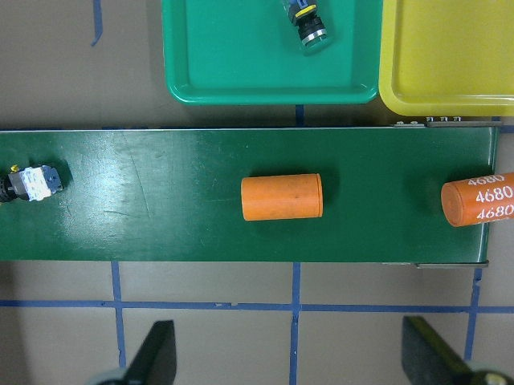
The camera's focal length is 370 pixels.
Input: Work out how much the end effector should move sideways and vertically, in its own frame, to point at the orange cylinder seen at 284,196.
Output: right: 0.5 inches / up: 1.2 inches
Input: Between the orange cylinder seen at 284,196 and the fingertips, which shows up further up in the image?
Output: the orange cylinder seen at 284,196
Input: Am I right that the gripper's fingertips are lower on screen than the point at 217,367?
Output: no
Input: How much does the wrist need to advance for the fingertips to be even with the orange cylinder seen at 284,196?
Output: 8.7 inches
